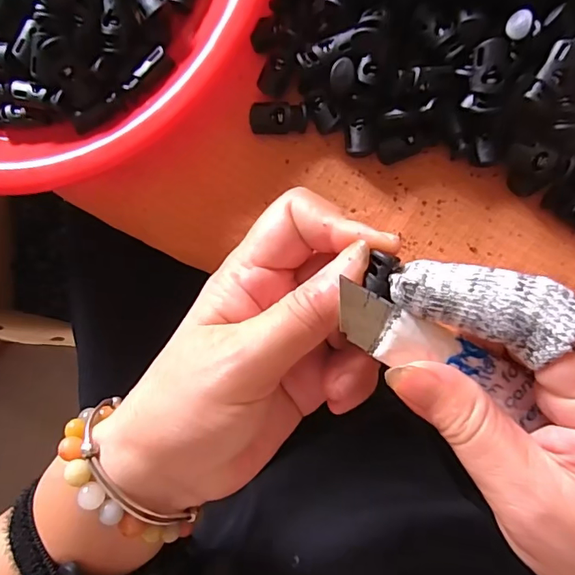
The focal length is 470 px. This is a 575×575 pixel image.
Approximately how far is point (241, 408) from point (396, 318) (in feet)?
0.193

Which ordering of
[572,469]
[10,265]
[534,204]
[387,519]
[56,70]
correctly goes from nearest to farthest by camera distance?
[572,469]
[56,70]
[534,204]
[387,519]
[10,265]

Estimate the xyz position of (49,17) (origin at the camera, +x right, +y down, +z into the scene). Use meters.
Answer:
(-0.108, -0.119, 0.215)

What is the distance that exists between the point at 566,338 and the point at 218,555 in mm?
180

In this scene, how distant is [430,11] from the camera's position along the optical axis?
0.223 metres

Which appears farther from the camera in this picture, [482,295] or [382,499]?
[382,499]

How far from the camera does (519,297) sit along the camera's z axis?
0.143 meters

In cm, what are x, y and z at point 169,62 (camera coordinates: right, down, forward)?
(-5.8, -10.5, 23.3)

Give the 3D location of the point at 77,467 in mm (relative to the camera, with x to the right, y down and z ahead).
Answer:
(-81, 69, 168)

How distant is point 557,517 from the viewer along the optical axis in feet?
0.455

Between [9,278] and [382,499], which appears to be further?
[9,278]

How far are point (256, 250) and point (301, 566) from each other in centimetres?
18.1

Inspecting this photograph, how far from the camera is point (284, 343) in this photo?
158 millimetres

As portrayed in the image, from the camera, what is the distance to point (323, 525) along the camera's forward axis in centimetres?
26.8

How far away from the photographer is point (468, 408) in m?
0.152

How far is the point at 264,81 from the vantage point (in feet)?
0.766

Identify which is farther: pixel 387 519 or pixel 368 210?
pixel 387 519

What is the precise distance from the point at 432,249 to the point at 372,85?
0.260ft

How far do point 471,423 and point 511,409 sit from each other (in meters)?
0.027

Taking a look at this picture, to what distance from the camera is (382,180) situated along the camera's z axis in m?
0.242

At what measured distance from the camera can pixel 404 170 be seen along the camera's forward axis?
241 mm

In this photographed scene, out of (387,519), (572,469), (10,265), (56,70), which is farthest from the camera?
(10,265)

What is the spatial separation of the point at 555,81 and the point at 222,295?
15.9 centimetres
